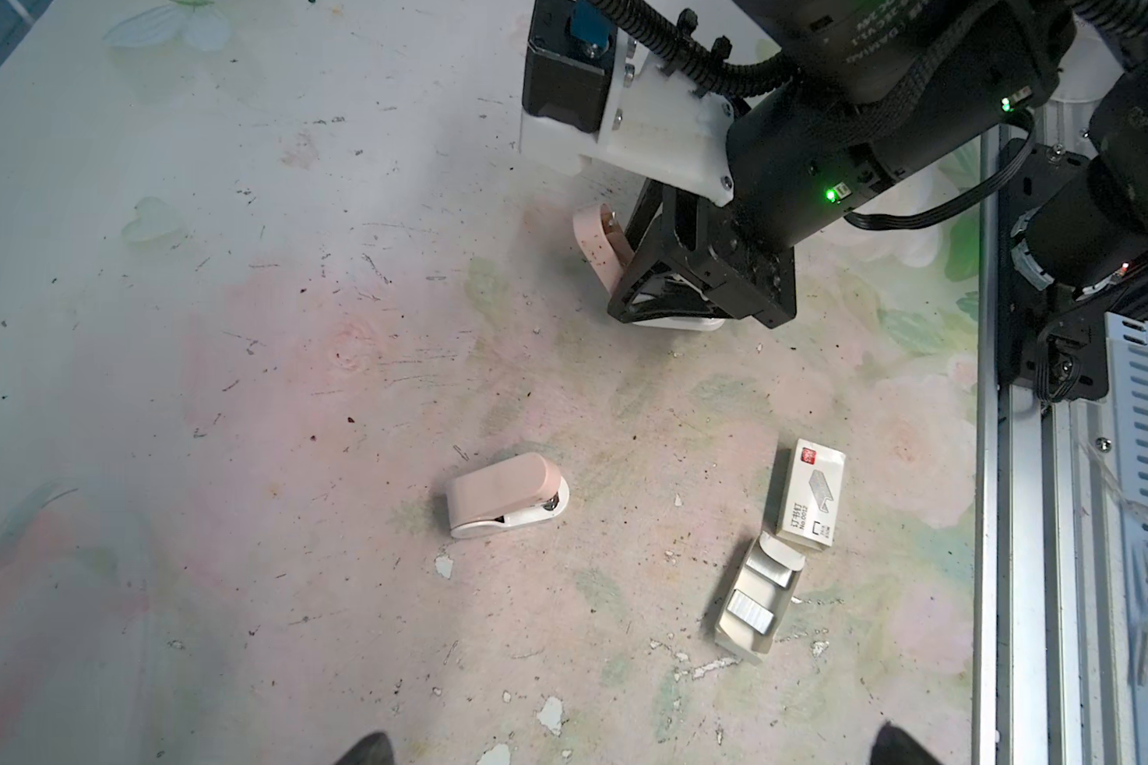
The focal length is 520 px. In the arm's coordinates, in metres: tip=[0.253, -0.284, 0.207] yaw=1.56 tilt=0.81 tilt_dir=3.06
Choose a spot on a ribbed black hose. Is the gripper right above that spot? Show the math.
Ribbed black hose: pixel (612, 4)
Spot straight below the gripper: (596, 686)
Gap right in the picture: about -0.002 m
Gap up in the picture: about 0.186 m
Picture right, in the arm's axes = (cos(yaw), sin(yaw)) = (cos(1.56), sin(1.56)) = (0.011, 1.000)
Picture up, in the arm's axes = (-sin(yaw), cos(yaw)) = (-1.000, 0.011)
Move = gap right * picture right + gap up * picture up = -0.002 * (0.011, 1.000) + 0.186 * (-1.000, 0.011) = (-0.186, 0.000) m
Goal = tip + move = (0.253, -0.284) + (-0.186, 0.000) = (0.067, -0.284) m
Length of the move = sqrt((-0.186)^2 + 0.000^2) = 0.186 m
Lined up (within 0.02 m)? 0.186 >= 0.02, so no
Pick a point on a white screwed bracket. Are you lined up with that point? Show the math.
White screwed bracket: pixel (653, 128)
Spot straight below the gripper: (596, 686)
Gap right in the picture: about 0.015 m
Gap up in the picture: about 0.185 m
Picture right, in the arm's axes = (cos(yaw), sin(yaw)) = (cos(1.56), sin(1.56)) = (0.011, 1.000)
Picture up, in the arm's axes = (-sin(yaw), cos(yaw)) = (-1.000, 0.011)
Move = gap right * picture right + gap up * picture up = 0.015 * (0.011, 1.000) + 0.185 * (-1.000, 0.011) = (-0.185, 0.017) m
Goal = tip + move = (0.253, -0.284) + (-0.185, 0.017) = (0.068, -0.267) m
Length of the move = sqrt((-0.185)^2 + 0.017^2) = 0.186 m
Lined up (within 0.02 m)? 0.186 >= 0.02, so no
